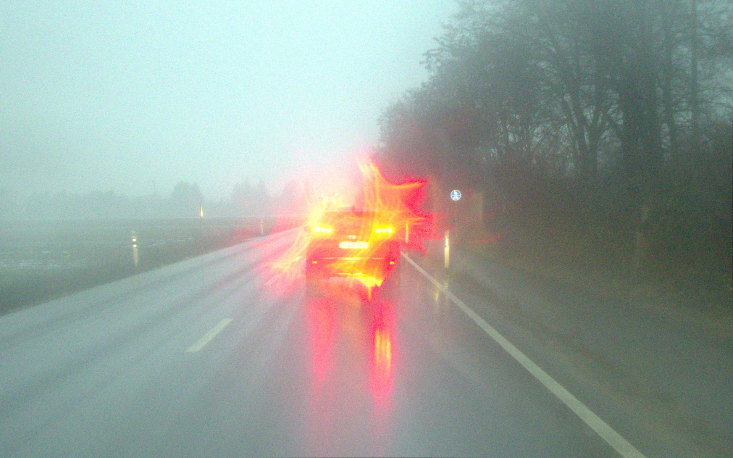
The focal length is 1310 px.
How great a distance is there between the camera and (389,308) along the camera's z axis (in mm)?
22903

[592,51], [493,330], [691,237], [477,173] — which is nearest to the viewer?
[493,330]

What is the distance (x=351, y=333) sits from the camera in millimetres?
23013

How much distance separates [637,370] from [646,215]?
15.1 meters

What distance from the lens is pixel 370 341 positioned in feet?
75.4

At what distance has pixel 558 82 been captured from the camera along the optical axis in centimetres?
4620

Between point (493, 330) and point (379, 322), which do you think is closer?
point (493, 330)

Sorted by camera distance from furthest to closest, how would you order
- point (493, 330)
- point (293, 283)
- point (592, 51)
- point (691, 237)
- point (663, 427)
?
1. point (592, 51)
2. point (691, 237)
3. point (293, 283)
4. point (493, 330)
5. point (663, 427)

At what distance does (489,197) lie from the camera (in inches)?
3003

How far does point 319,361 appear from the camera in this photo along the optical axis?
23.0 meters

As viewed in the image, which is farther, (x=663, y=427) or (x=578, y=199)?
(x=578, y=199)

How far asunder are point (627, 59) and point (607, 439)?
37497 mm

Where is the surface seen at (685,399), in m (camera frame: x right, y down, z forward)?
(2.88, 1.56, 11.72)

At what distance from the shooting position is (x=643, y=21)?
155 feet

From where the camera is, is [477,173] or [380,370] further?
[477,173]

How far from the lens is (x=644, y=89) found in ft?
151

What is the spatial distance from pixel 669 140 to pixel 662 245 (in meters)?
19.7

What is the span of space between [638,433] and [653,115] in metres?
39.4

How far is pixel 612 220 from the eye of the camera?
3520 centimetres

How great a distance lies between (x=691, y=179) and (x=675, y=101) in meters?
19.3

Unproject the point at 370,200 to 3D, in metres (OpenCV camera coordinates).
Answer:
(0.12, -0.42, 23.10)

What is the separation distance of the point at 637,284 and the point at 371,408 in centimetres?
836

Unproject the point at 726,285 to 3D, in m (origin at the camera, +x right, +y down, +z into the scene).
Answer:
(6.51, 1.09, 23.51)
